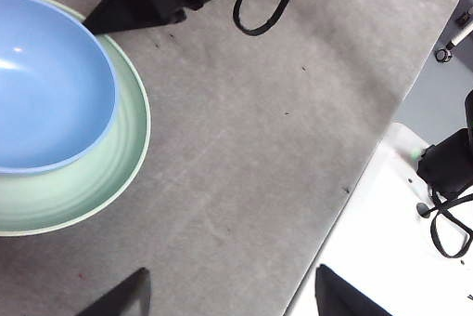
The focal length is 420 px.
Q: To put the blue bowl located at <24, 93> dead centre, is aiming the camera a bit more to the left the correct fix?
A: yes
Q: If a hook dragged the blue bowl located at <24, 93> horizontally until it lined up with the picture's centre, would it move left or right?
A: right
